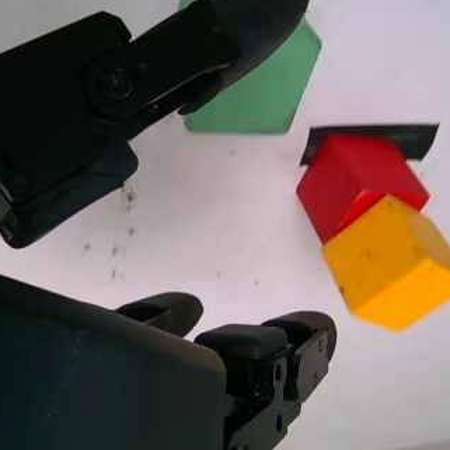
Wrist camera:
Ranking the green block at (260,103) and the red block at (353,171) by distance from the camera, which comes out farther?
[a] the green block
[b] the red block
[b] the red block
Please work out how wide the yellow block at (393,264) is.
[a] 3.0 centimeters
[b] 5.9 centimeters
[b] 5.9 centimeters
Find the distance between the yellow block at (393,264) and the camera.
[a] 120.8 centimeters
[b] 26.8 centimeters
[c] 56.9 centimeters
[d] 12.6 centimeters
[b] 26.8 centimeters
